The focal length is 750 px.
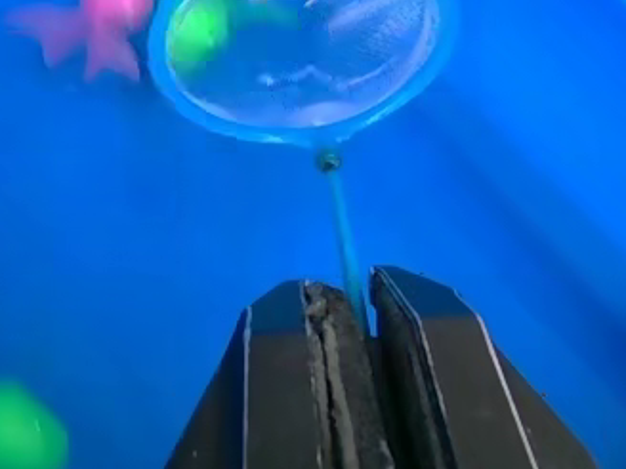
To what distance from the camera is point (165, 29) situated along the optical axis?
0.18 metres

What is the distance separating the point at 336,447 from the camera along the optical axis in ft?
0.21

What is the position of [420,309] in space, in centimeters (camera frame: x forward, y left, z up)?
(7.5, -1.1, -0.8)

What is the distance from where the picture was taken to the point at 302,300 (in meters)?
0.08

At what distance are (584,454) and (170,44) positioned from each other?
14.4cm

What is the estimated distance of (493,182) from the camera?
200mm

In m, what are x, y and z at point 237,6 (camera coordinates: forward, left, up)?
(0.181, 0.018, 0.055)

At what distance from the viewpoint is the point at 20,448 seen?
5.51 inches

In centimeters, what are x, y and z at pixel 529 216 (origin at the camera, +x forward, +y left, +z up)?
(19.8, -5.7, 0.5)

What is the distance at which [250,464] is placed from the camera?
60 mm

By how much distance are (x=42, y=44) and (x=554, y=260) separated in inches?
5.83

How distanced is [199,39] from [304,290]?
116 millimetres

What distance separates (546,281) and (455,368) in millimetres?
134

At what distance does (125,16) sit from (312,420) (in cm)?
16.6

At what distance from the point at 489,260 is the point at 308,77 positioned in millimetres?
65

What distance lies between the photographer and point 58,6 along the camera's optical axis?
20.6cm

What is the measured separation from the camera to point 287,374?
0.222 feet

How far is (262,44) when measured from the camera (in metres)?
0.18
